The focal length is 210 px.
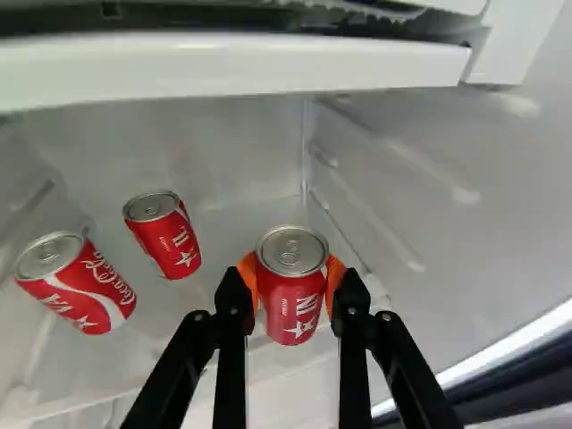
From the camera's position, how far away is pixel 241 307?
0.414 feet

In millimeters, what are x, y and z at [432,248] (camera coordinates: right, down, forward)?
(128, 24, 197)

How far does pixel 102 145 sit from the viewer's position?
34.8 centimetres

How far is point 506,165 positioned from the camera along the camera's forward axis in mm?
131

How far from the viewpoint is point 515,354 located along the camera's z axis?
15.0cm

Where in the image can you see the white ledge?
[232,66]

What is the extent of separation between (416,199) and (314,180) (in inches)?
9.42

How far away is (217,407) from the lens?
8.0cm

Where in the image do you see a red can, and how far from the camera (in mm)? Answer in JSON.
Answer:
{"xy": [290, 299], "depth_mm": 169}

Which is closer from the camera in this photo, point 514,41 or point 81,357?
point 514,41

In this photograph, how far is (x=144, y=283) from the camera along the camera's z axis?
287 millimetres

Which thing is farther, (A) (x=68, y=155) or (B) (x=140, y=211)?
(A) (x=68, y=155)

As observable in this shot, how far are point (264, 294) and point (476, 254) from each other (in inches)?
6.59

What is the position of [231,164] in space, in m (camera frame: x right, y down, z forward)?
(-0.123, -0.118, 0.425)

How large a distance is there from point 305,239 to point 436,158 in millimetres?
127

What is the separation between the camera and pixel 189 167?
1.334 ft

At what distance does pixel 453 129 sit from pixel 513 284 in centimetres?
11.7

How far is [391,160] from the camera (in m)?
0.220

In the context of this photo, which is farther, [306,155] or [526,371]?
[306,155]
